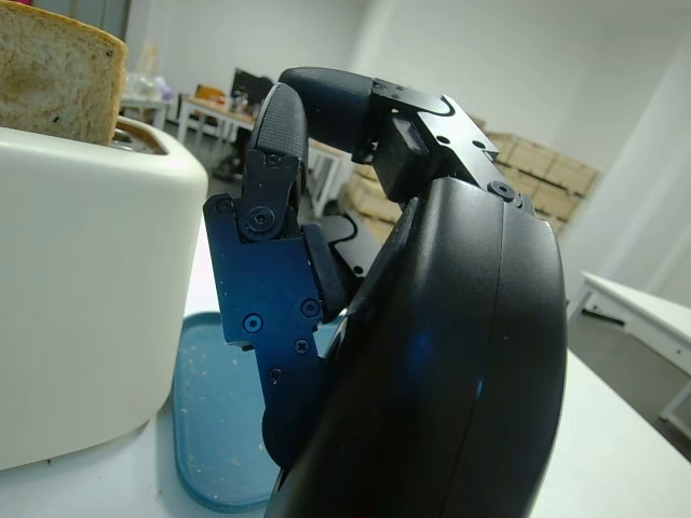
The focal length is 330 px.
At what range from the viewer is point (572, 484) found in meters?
0.296

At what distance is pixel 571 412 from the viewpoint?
0.391 meters

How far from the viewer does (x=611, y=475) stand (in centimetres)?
32.0

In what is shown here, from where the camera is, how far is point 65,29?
11.5 cm

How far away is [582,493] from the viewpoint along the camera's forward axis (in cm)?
28.9

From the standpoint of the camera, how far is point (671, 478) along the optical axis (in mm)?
341

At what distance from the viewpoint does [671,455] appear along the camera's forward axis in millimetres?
377

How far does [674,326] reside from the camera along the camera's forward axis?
0.992 meters

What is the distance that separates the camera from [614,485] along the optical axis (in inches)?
12.23
